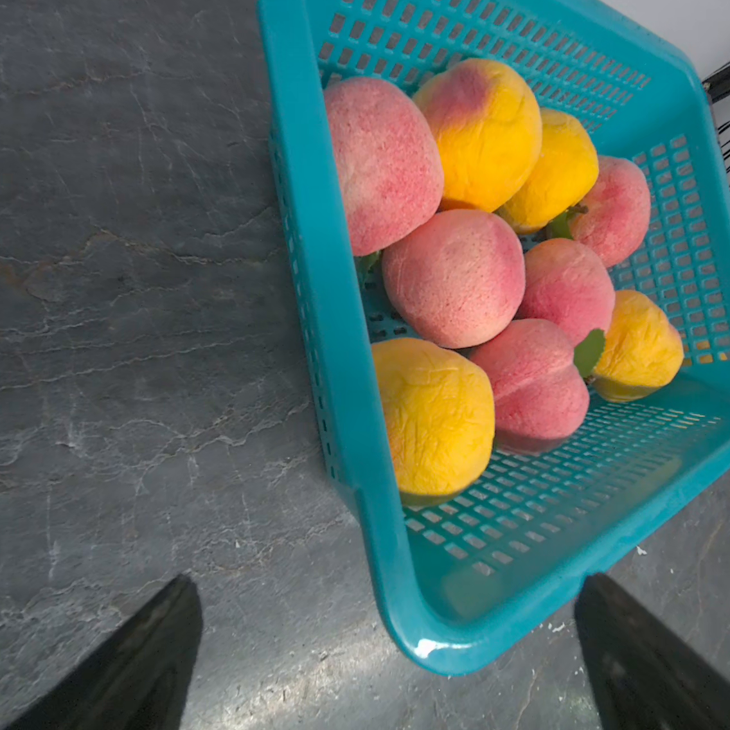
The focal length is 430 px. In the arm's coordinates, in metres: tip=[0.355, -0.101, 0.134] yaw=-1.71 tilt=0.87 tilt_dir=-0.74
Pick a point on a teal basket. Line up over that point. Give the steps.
Teal basket: pixel (479, 563)
Spot straight below the gripper: (232, 518)
Offset right in the image ≈ 0.068 m
Offset up in the image ≈ -0.011 m
Image right, in the arm's axes = (cos(yaw), sin(yaw)) = (cos(-1.71), sin(-1.71)) = (-0.139, -0.990)
Image up, in the arm's axes = (-sin(yaw), cos(yaw)) = (0.990, -0.139)
Move = offset right × image right + offset up × image up = 0.068 × (-0.139, -0.990) + (-0.011) × (0.990, -0.139) = (-0.020, -0.066) m
Goal = tip + move = (0.355, -0.101) + (-0.020, -0.066) = (0.335, -0.167) m
Length of the move = √((-0.020)² + (-0.066)²) = 0.069 m
Lined up to begin with (within 0.02 m)? 0.069 ≥ 0.02, so no
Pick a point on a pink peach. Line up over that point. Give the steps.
Pink peach: pixel (453, 271)
Spot straight below the gripper: (232, 518)
Offset right in the image ≈ 0.081 m
Offset up in the image ≈ 0.108 m
Image right, in the arm's axes = (cos(yaw), sin(yaw)) = (cos(-1.71), sin(-1.71)) = (-0.139, -0.990)
Image up, in the arm's axes = (-sin(yaw), cos(yaw)) = (0.990, -0.139)
Move = offset right × image right + offset up × image up = 0.081 × (-0.139, -0.990) + 0.108 × (0.990, -0.139) = (0.096, -0.095) m
Goal = tip + move = (0.355, -0.101) + (0.096, -0.095) = (0.451, -0.196) m
Length of the move = √(0.096² + (-0.095)²) = 0.135 m
Lined up to begin with (within 0.02 m)? 0.135 ≥ 0.02, so no
